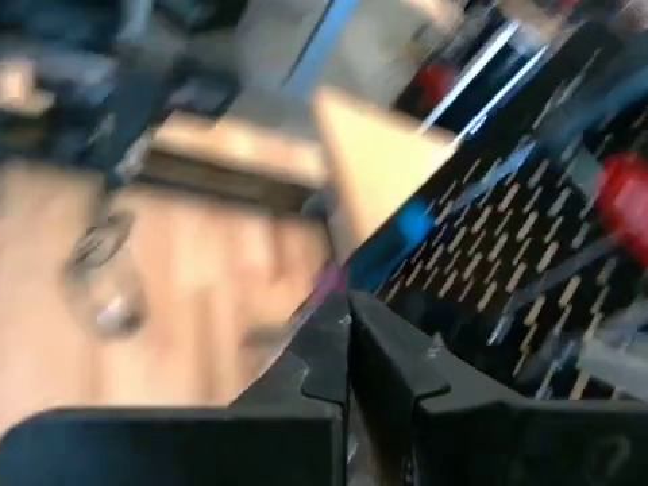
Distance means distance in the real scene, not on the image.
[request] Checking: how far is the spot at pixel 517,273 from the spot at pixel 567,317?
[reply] Estimated: 4.1 centimetres.
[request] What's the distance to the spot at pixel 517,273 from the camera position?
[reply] The camera is 29.5 centimetres from the spot at pixel 517,273.
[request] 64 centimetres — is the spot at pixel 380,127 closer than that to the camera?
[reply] no
